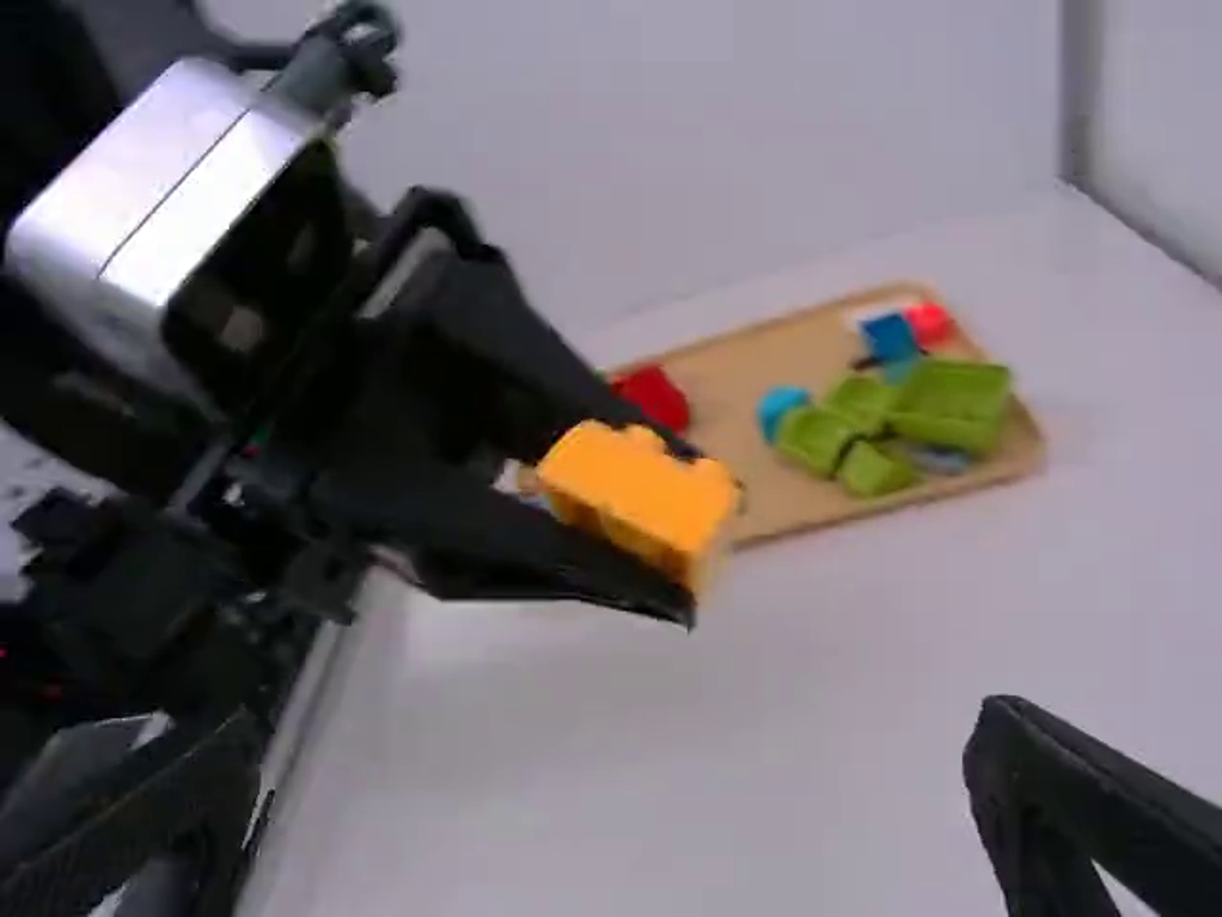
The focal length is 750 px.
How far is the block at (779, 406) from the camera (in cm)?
55.9
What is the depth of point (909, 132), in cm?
71.7
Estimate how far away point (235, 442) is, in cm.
15.7
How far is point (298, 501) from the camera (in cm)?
15.2
